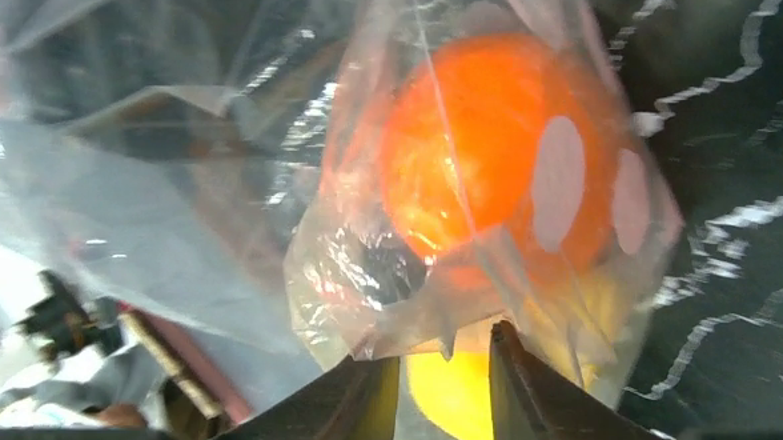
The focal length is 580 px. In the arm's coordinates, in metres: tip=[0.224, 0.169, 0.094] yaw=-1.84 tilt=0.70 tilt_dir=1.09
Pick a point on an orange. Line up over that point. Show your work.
Orange: at (497, 86)
Spot straight below the gripper: (595, 186)
Gap right in the picture ≈ -0.015 m
Gap up in the picture ≈ 0.048 m
Picture right, in the arm's axes = (cos(yaw), sin(yaw)) = (cos(-1.84), sin(-1.84)) = (-0.266, -0.964)
Picture up, in the arm's axes = (-sin(yaw), cos(yaw)) = (0.964, -0.266)
Move = gap right × picture right + gap up × picture up = -0.015 × (-0.266, -0.964) + 0.048 × (0.964, -0.266) = (0.050, 0.002) m
Target = tip + move = (0.224, 0.169) + (0.050, 0.002) = (0.274, 0.171) m
Distance to move = √(0.050² + 0.002²) = 0.050 m
Lined up before moving (within 0.02 m)? 0.050 ≥ 0.02, so no
